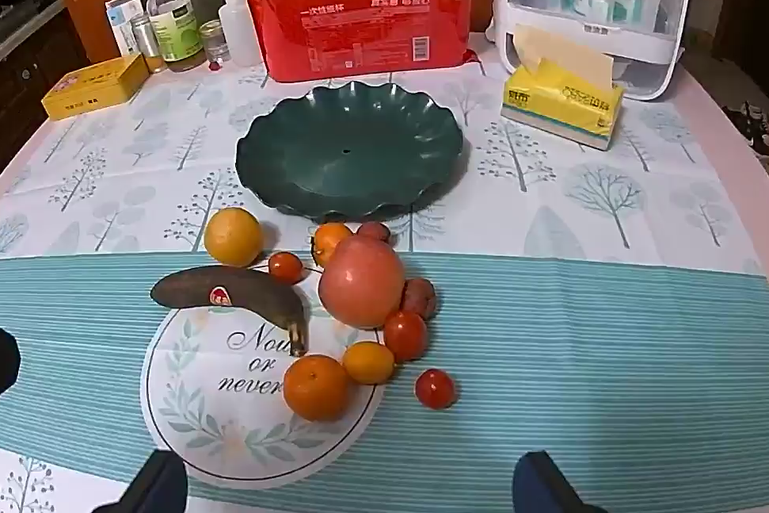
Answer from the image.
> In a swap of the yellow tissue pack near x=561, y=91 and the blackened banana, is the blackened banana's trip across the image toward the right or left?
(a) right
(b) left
a
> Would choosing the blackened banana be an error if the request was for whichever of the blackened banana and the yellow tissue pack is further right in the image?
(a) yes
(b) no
a
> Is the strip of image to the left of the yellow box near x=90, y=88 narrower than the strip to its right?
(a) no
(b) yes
b
